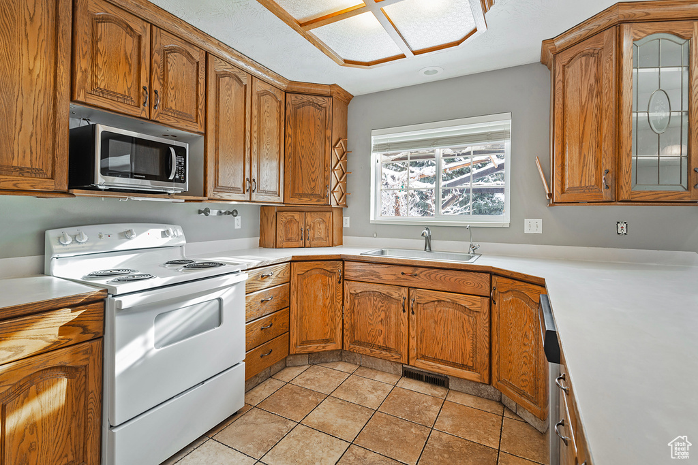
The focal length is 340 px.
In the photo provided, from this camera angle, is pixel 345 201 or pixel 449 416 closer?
pixel 449 416

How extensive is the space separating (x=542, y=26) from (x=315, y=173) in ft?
6.20

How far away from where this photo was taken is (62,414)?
131cm

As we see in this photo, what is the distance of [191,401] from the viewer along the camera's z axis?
1705 millimetres

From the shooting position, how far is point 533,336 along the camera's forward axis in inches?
74.3

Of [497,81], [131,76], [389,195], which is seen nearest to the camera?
[131,76]

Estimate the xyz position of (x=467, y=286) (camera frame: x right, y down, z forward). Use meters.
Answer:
(0.76, 0.35, 2.22)

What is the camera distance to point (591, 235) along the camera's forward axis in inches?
93.6

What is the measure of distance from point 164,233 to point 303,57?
156 centimetres

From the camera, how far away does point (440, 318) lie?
2330mm

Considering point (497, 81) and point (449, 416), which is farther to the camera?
point (497, 81)

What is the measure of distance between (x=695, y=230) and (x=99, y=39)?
3.50m

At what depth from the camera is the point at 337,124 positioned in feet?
10.4

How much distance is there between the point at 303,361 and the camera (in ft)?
8.92

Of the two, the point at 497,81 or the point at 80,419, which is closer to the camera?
the point at 80,419

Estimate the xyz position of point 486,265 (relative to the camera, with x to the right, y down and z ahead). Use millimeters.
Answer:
(869, 207, 2168)

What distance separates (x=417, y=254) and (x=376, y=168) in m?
0.97

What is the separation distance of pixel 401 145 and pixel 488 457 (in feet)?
7.89

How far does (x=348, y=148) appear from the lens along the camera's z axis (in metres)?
3.35

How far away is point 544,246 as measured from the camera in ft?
8.35

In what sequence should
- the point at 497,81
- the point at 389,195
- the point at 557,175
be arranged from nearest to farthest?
the point at 557,175 → the point at 497,81 → the point at 389,195

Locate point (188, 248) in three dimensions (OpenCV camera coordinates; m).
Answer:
(-1.17, 0.11, 2.49)

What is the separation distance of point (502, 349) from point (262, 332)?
1.55 metres
